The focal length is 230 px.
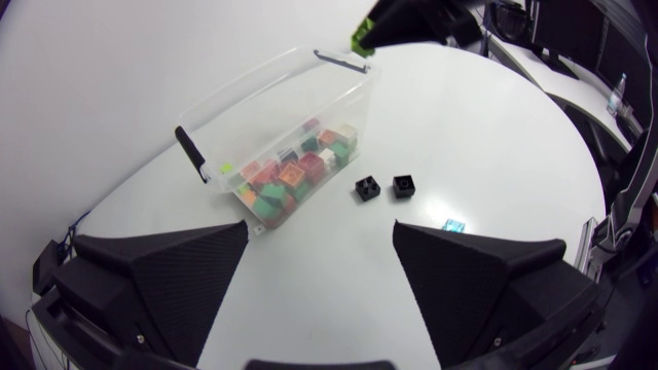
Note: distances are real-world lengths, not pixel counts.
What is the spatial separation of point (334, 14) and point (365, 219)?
629 millimetres

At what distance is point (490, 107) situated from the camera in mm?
499

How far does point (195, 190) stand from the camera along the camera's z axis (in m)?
0.442

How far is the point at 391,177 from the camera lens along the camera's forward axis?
40.5 cm

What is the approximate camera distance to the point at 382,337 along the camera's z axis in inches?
9.57

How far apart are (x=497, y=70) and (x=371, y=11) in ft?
2.511

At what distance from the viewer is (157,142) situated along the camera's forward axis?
527mm

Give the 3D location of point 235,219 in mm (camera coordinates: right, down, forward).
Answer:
(-148, 92, 389)

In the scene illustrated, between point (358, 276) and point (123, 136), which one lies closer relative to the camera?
point (358, 276)

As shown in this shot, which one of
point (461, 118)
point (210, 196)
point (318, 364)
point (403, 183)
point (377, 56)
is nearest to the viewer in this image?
point (318, 364)

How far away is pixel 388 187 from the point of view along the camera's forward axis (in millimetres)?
394

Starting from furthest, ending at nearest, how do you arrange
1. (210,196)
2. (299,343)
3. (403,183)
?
(210,196)
(403,183)
(299,343)

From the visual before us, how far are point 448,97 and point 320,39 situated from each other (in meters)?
0.426

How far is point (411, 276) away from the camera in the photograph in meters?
0.084

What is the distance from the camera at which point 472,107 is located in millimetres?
504

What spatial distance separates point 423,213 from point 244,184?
11.11 inches

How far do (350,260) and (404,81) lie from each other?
1.669ft

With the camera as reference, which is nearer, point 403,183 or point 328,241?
point 328,241

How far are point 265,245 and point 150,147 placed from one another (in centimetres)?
44.8

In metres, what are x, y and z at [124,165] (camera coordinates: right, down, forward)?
(-0.542, -0.004, 0.484)

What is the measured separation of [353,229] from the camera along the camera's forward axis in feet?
1.160

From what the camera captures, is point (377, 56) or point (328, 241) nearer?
point (328, 241)

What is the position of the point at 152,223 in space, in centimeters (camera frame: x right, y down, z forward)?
(-35.8, 12.0, 39.8)
